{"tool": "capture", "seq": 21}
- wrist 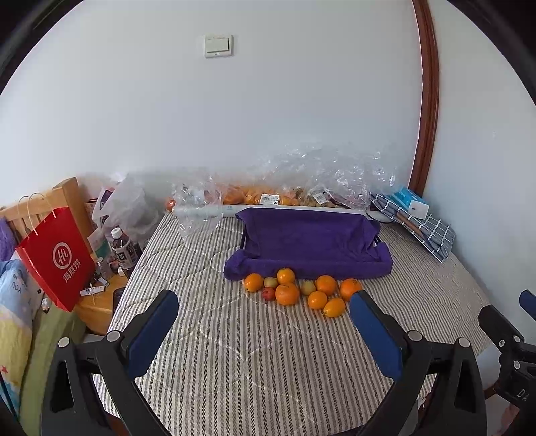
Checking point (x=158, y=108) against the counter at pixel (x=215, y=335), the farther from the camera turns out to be point (x=158, y=108).
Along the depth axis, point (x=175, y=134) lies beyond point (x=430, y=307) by 0.267 meters.
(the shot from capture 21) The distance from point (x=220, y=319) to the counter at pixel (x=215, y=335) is 0.032 meters.
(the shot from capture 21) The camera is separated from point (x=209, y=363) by 0.246 meters.
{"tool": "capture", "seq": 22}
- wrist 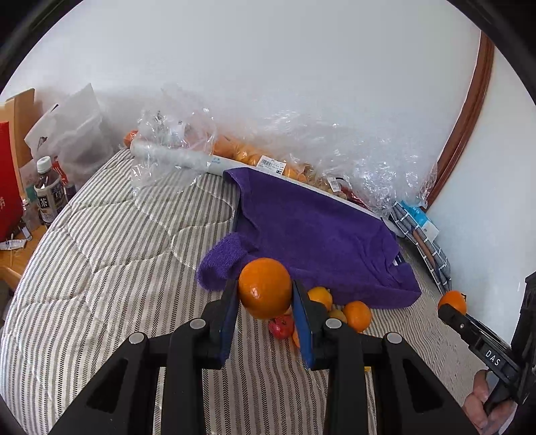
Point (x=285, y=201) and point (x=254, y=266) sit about 0.262 meters from each other.
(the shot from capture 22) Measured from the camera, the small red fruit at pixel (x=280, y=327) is 0.176 meters away.
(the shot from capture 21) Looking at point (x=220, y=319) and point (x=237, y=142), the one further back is point (x=237, y=142).
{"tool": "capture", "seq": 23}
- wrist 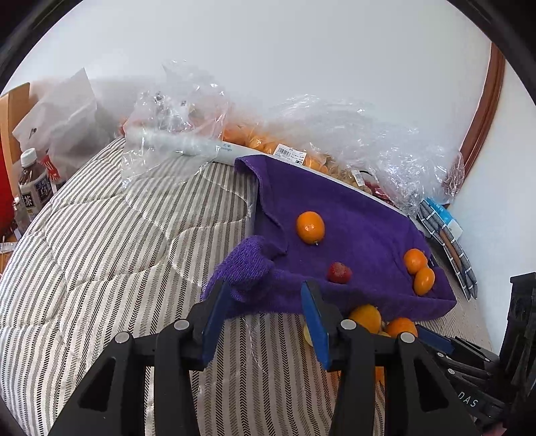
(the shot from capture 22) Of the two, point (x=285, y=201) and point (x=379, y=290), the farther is point (x=285, y=201).
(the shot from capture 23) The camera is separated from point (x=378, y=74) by 0.324 meters.
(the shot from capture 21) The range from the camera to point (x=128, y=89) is 0.455 meters.
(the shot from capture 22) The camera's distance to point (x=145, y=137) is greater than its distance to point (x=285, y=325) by 0.070 meters.
